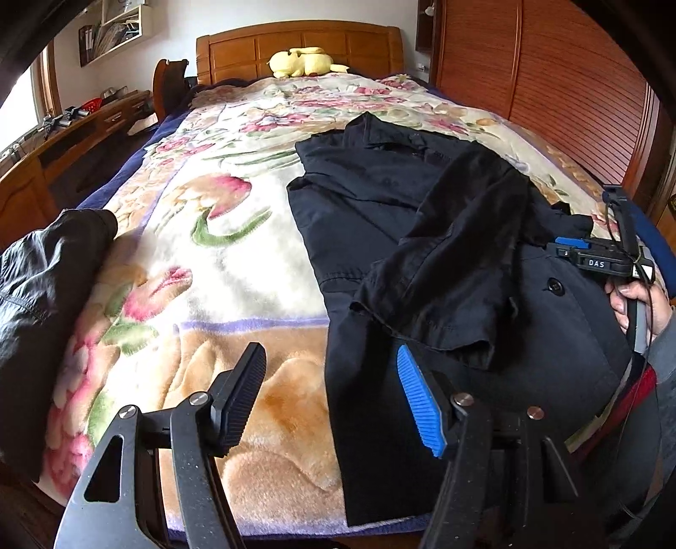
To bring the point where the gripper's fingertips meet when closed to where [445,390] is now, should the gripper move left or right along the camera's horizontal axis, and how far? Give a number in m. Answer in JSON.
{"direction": "right", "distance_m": 0.040}

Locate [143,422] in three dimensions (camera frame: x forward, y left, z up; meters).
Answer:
(0.060, 0.062, -0.046)

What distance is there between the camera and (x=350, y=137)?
17.22 inches

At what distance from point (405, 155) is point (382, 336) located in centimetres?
33.9

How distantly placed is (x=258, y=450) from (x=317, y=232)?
191 millimetres

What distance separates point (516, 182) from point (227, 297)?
425 millimetres

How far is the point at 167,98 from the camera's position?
2.537 ft

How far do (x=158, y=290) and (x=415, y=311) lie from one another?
22.5cm

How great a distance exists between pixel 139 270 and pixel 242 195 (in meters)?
0.168

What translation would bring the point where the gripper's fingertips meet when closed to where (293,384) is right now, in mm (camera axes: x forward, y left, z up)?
(12, 21, -23)

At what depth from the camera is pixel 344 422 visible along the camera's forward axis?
11.6 cm

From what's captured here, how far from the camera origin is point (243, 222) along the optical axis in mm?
285

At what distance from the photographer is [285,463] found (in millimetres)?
103

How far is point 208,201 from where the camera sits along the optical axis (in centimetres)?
32.3

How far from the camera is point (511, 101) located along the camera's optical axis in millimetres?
722

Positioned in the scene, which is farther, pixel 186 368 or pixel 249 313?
pixel 249 313

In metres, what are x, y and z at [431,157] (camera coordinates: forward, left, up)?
(0.407, -0.181, 0.229)

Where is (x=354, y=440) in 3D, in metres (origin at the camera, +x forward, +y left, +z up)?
(0.109, -0.011, -0.075)

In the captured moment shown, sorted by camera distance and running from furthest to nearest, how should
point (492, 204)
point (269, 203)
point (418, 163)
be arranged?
point (418, 163) > point (269, 203) > point (492, 204)

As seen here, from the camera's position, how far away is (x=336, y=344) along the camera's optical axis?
0.151 meters

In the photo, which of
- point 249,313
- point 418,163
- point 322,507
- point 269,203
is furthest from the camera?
point 418,163

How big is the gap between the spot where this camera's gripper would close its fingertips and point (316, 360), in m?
0.034

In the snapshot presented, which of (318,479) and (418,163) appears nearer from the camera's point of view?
(318,479)

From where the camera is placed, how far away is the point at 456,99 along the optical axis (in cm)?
108.1

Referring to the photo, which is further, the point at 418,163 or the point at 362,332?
the point at 418,163

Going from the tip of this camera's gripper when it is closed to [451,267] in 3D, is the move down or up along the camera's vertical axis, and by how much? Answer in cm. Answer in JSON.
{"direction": "up", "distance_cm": 4.7}

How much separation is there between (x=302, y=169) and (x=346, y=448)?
37.2cm
